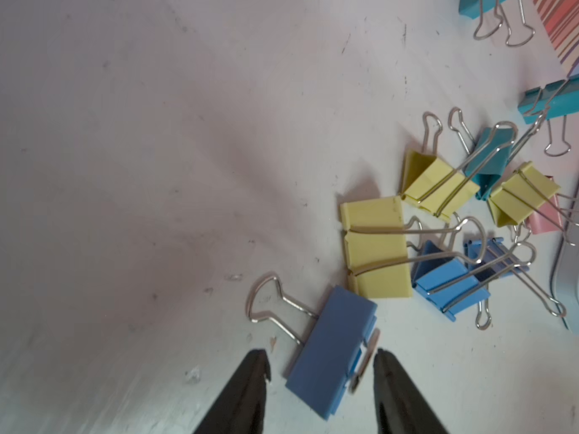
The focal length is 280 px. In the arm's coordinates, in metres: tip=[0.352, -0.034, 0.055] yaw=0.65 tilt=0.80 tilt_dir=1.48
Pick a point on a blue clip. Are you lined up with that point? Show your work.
Blue clip: at (321, 376)
Spot straight below the gripper: (264, 331)
Error right in the image ~ 0.020 m
Error up in the image ~ -0.018 m
Image right, in the arm's axes = (cos(yaw), sin(yaw)) = (cos(0.65), sin(0.65)) = (0.796, 0.605)
Image up, in the arm's axes = (-sin(yaw), cos(yaw)) = (-0.605, 0.796)
Move = error right * image right + error up * image up = 0.020 * (0.796, 0.605) + (-0.018) * (-0.605, 0.796) = (0.027, -0.002) m
Goal = tip + move = (0.352, -0.034) + (0.027, -0.002) = (0.379, -0.036) m
Length of the move = sqrt(0.027**2 + (-0.002)**2) = 0.027 m
Lined up (within 0.02 m)? 0.027 >= 0.02, so no
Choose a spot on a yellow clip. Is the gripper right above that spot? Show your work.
Yellow clip: at (526, 191)
Spot straight below the gripper: (264, 331)
Error right in the image ~ 0.222 m
Error up in the image ~ 0.075 m
Image right, in the arm's axes = (cos(yaw), sin(yaw)) = (cos(0.65), sin(0.65)) = (0.796, 0.605)
Image up, in the arm's axes = (-sin(yaw), cos(yaw)) = (-0.605, 0.796)
Move = error right * image right + error up * image up = 0.222 * (0.796, 0.605) + 0.075 * (-0.605, 0.796) = (0.131, 0.194) m
Goal = tip + move = (0.352, -0.034) + (0.131, 0.194) = (0.483, 0.160) m
Length of the move = sqrt(0.131**2 + 0.194**2) = 0.234 m
Lined up (within 0.02 m)? 0.234 >= 0.02, so no
